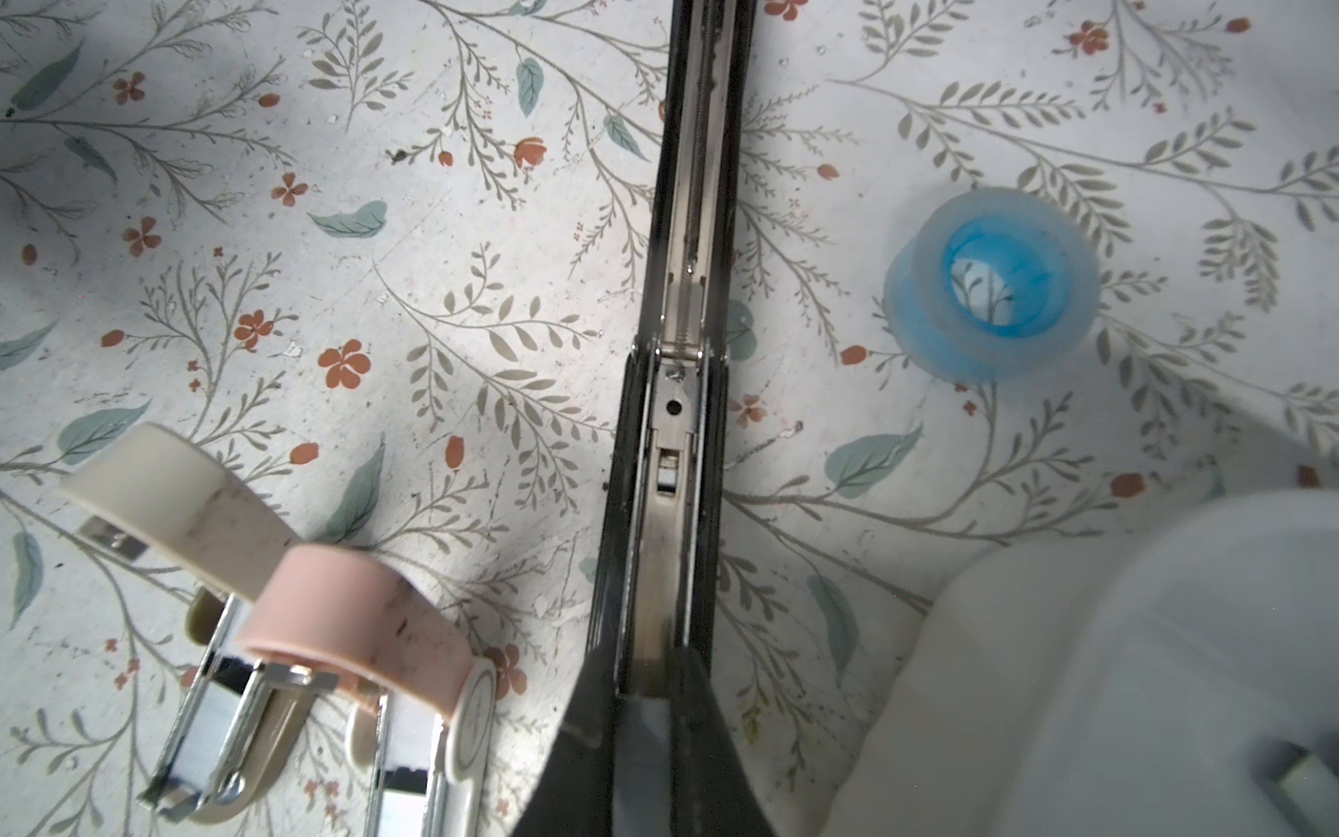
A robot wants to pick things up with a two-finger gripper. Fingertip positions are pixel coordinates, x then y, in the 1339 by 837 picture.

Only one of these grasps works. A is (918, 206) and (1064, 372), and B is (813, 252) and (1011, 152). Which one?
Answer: A

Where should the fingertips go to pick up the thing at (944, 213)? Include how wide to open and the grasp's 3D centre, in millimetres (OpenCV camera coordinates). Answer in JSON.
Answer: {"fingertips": [[898, 204], [1057, 400]], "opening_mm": 73, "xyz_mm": [102, -32, 146]}

